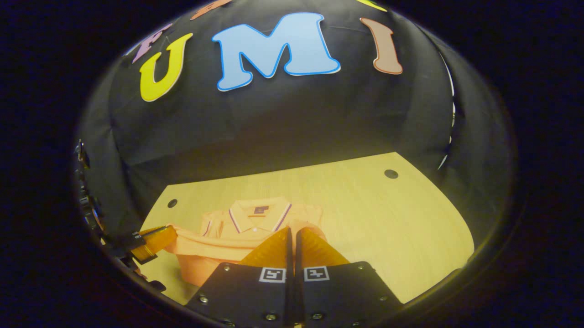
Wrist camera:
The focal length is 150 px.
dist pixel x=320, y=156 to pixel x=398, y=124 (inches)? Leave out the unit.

14.2

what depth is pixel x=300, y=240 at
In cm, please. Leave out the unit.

11.2

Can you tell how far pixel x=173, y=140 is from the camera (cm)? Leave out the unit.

39.9

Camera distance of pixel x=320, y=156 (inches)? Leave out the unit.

20.3

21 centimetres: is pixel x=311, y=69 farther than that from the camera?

Yes

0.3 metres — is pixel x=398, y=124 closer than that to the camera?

No

